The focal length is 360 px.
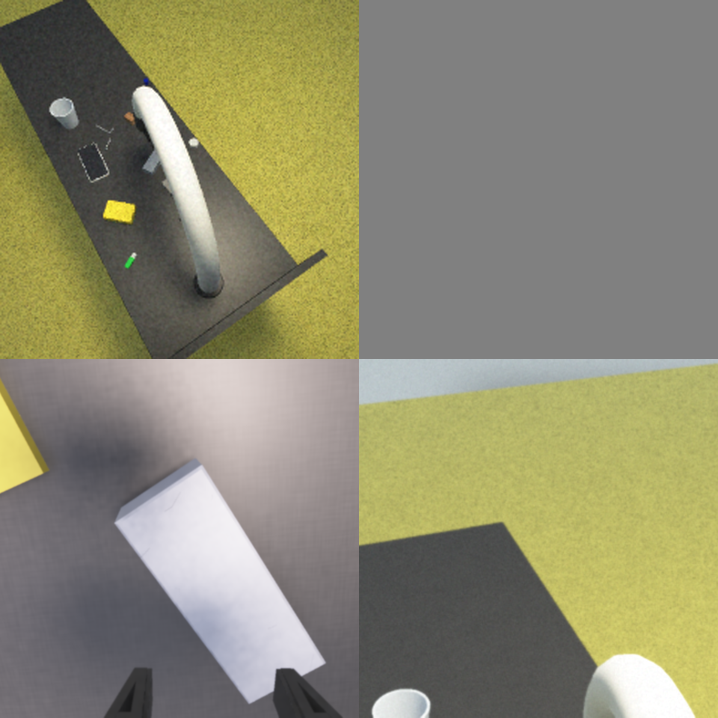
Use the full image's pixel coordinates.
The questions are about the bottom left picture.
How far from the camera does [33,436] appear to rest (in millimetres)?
152

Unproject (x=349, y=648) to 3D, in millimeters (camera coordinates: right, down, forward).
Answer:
(91, 59, 194)

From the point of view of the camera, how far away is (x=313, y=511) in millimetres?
169

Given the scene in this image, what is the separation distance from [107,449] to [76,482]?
0.066ft

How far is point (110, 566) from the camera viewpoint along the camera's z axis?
0.173 m

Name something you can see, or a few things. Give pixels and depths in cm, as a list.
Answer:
- block (217, 579): 14.7 cm

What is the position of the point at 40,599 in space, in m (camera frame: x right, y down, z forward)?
(-0.069, 0.030, 0.176)

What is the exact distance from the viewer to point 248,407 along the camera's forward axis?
0.153 metres

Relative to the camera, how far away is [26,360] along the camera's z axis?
143 millimetres

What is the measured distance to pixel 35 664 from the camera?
0.188 m

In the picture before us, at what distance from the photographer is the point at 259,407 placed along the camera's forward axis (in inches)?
6.04

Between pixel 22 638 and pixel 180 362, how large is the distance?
153mm

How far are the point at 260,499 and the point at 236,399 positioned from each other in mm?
45

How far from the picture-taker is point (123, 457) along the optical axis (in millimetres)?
157

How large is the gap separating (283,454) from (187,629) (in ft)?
0.322
